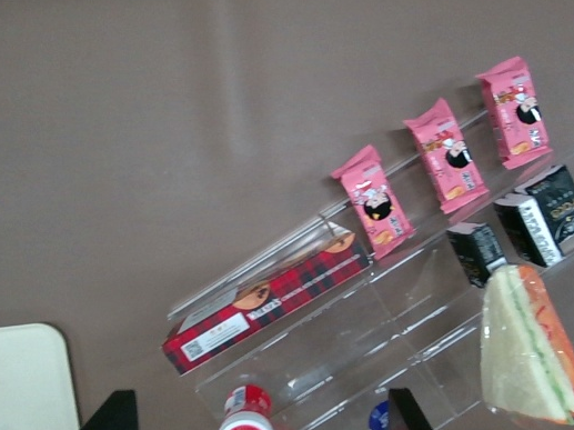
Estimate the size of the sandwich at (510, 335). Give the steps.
Real span ≈ 13.1 cm
Endpoints: (487, 283), (549, 420)
Span in the image = √((549 − 487)² + (420 − 283)²) = 150 px
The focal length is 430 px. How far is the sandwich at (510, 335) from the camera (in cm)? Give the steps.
Depth = focal length × real span ÷ span in the image = 430 × 13.1 ÷ 150 = 37.6 cm
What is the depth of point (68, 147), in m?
0.54
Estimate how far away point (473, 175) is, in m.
0.50
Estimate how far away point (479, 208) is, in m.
0.52
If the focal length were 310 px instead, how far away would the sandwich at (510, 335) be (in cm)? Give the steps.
Depth = focal length × real span ÷ span in the image = 310 × 13.1 ÷ 150 = 27.1 cm
